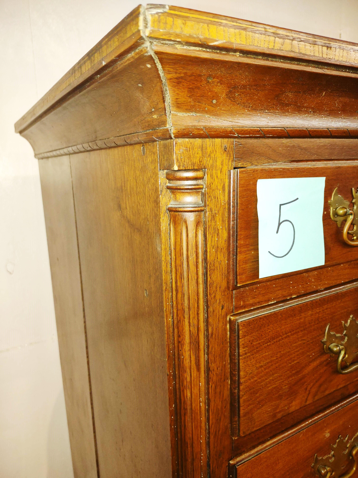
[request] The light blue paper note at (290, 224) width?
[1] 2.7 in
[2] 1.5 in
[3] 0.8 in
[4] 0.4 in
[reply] 1
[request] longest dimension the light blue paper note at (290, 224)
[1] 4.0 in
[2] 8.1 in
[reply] 1
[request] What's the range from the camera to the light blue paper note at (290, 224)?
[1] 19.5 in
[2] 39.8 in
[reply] 1
